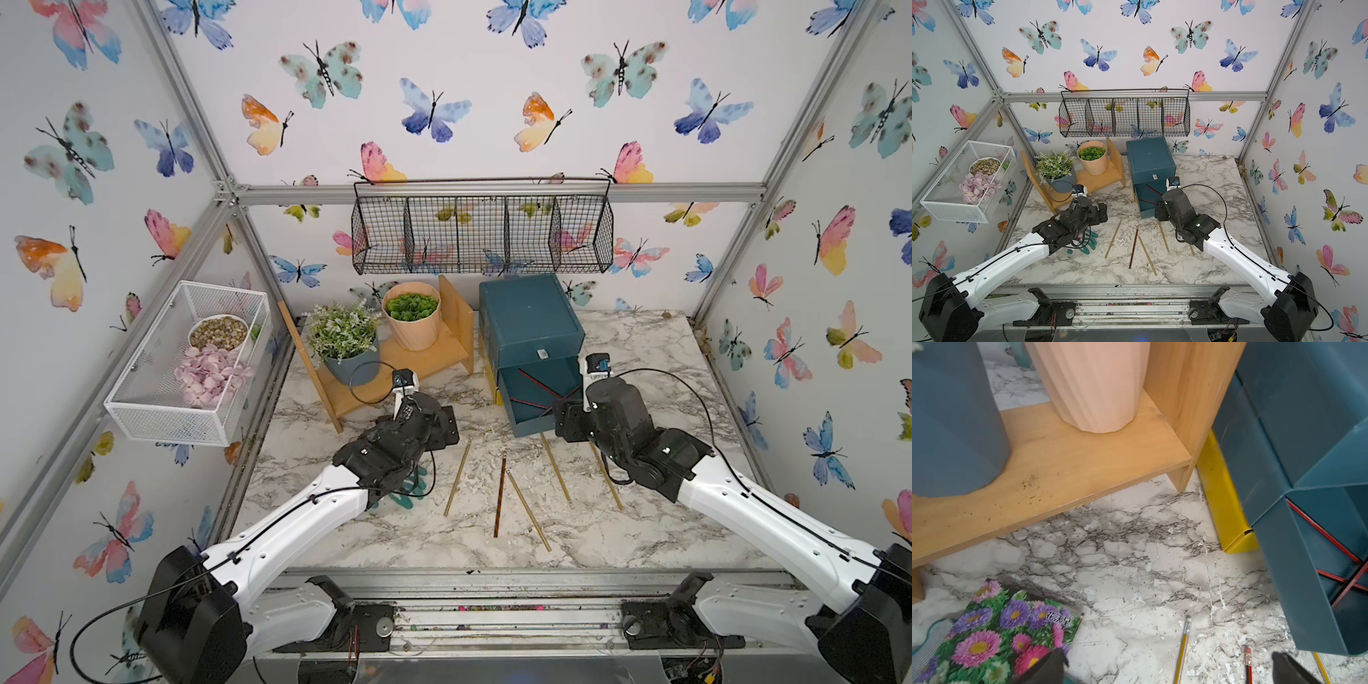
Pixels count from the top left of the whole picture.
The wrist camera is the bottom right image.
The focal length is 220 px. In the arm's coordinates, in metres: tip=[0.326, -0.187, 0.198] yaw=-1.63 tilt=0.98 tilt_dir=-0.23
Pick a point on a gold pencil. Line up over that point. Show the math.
Gold pencil: pixel (1180, 665)
Going straight down, the gripper lands at: (1130, 663)
Gap right in the image ~ 0.059 m
Gap up in the image ~ -0.002 m
Image right, in the arm's axes = (cos(yaw), sin(yaw)) = (cos(-1.63), sin(-1.63)) = (-0.059, -0.998)
Image up, in the arm's axes = (-sin(yaw), cos(yaw)) = (0.998, -0.059)
Move = gap right * image right + gap up * image up = 0.059 * (-0.059, -0.998) + (-0.002) * (0.998, -0.059) = (-0.005, -0.059) m
New position = tip + move = (0.326, -0.187) + (-0.005, -0.059) = (0.321, -0.246) m
Distance to move = sqrt((-0.005)**2 + (-0.059)**2) = 0.059 m
Lined up to begin with (within 0.02 m)? 0.059 >= 0.02, so no
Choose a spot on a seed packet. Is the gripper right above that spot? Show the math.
Seed packet: pixel (997, 644)
Going straight down, the gripper lands at: (1130, 663)
Gap right in the image ~ -0.134 m
Gap up in the image ~ 0.017 m
Image right, in the arm's axes = (cos(yaw), sin(yaw)) = (cos(-1.63), sin(-1.63)) = (-0.059, -0.998)
Image up, in the arm's axes = (-sin(yaw), cos(yaw)) = (0.998, -0.059)
Move = gap right * image right + gap up * image up = -0.134 * (-0.059, -0.998) + 0.017 * (0.998, -0.059) = (0.025, 0.133) m
New position = tip + move = (0.326, -0.187) + (0.025, 0.133) = (0.351, -0.054) m
Distance to move = sqrt(0.025**2 + 0.133**2) = 0.135 m
Lined up (within 0.02 m)? 0.135 >= 0.02, so no
